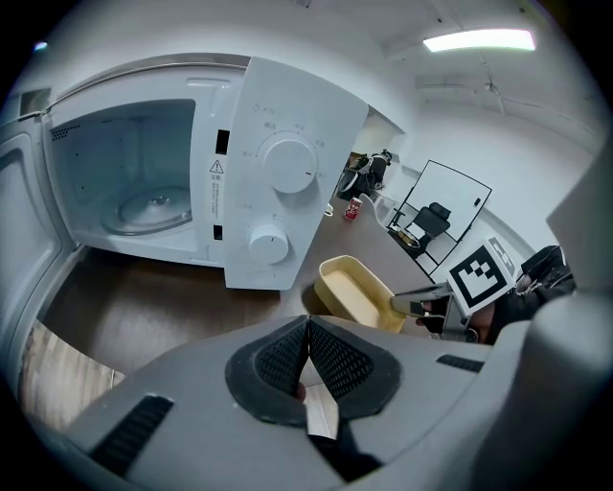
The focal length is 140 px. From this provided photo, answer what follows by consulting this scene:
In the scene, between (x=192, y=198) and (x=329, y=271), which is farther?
(x=329, y=271)

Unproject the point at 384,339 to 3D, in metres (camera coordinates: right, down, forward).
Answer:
(0.040, 0.050, 0.062)

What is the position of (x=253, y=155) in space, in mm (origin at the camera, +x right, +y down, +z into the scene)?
(-39, -66, 93)

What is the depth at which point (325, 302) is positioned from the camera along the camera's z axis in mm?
228

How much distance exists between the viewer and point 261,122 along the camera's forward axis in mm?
79

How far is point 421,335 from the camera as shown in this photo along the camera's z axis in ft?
0.81

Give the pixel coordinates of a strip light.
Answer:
(479,40)

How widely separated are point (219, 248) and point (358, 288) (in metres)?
0.27

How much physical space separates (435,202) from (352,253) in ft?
7.58

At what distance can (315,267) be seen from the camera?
0.30m

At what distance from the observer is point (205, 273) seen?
0.20 metres

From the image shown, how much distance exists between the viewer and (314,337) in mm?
92

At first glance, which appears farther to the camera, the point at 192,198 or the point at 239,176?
the point at 192,198

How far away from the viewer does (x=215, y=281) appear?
199 millimetres

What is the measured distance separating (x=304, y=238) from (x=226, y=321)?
0.486 ft

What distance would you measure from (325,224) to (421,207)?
2.56m

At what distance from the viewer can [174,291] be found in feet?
0.52

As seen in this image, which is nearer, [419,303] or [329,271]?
[419,303]
